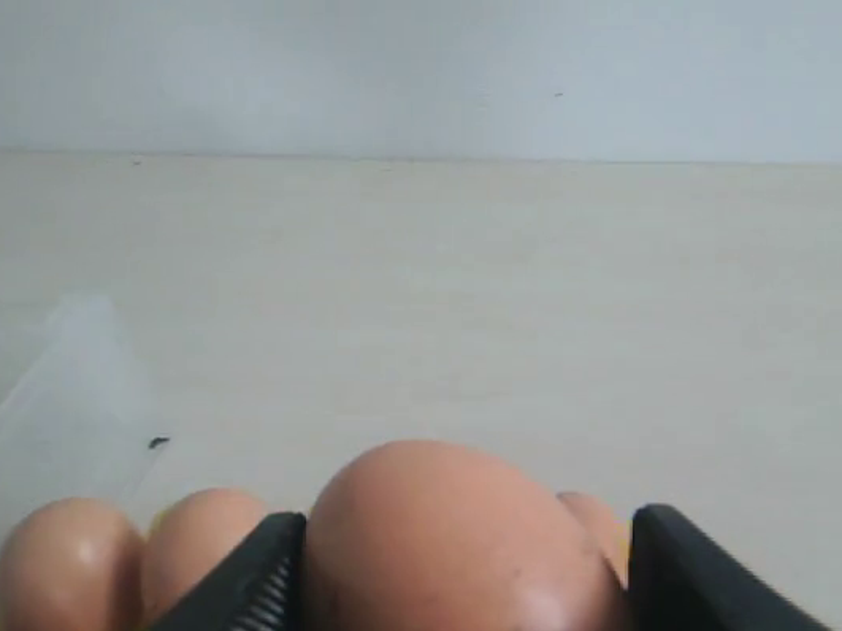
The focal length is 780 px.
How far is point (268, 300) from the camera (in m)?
0.391
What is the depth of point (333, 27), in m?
0.425
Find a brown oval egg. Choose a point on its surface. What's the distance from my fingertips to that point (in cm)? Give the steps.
Where the fingertips would meet: at (468, 569), depth ≈ 12.0 cm
Brown oval egg: at (470, 627), depth ≈ 8.3 cm
Ahead = object depth - fingertip depth = 8.3 - 12.0 = -3.7 cm
Right of the fingertips ≈ 0.0 cm
Down from the fingertips ≈ -0.4 cm
Total distance = √(ahead² + right² + down²) = √((-3.7)² + 0.0² + (-0.4)²) = 3.7 cm
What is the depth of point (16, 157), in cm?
51.8
